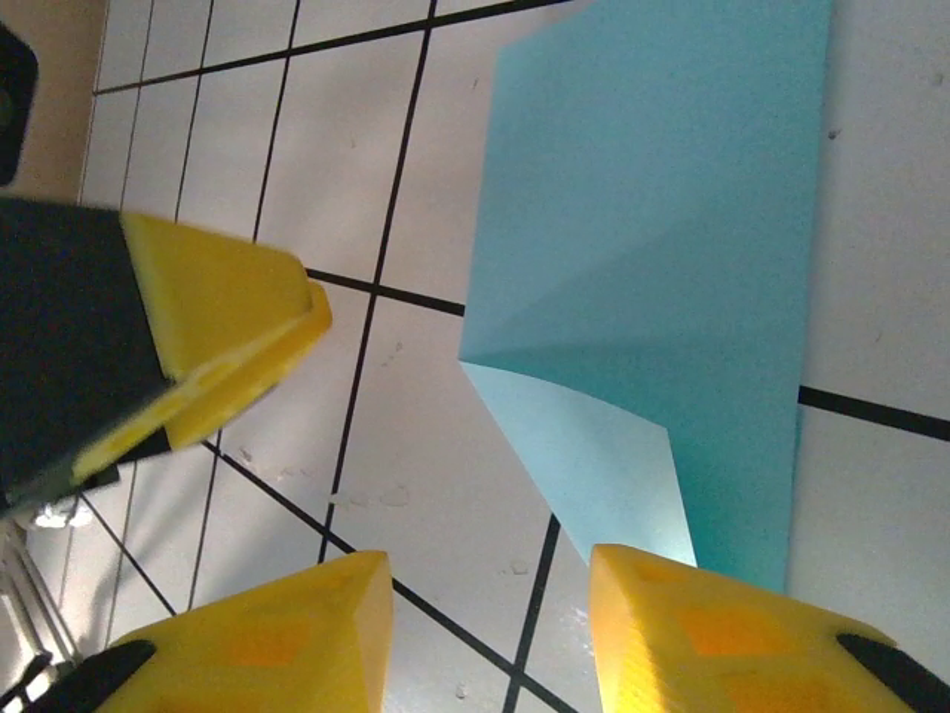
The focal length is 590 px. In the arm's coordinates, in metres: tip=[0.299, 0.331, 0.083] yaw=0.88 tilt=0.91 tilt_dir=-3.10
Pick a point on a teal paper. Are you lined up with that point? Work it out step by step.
Teal paper: pixel (650, 178)
Going straight down, the gripper lands at: (668, 533)
Offset right in the image: about 0.003 m
Offset up in the image: about 0.091 m
Image right, in the arm's axes = (cos(yaw), sin(yaw)) = (cos(0.88), sin(0.88)) = (0.637, 0.771)
Image up, in the arm's axes = (-sin(yaw), cos(yaw)) = (-0.771, 0.637)
Move = offset right * image right + offset up * image up = 0.003 * (0.637, 0.771) + 0.091 * (-0.771, 0.637) = (-0.068, 0.060) m
New position = tip + move = (0.299, 0.331) + (-0.068, 0.060) = (0.231, 0.391) m
Length of the move = sqrt((-0.068)^2 + 0.060^2) = 0.091 m
Lined up (within 0.02 m)? 0.091 >= 0.02, so no
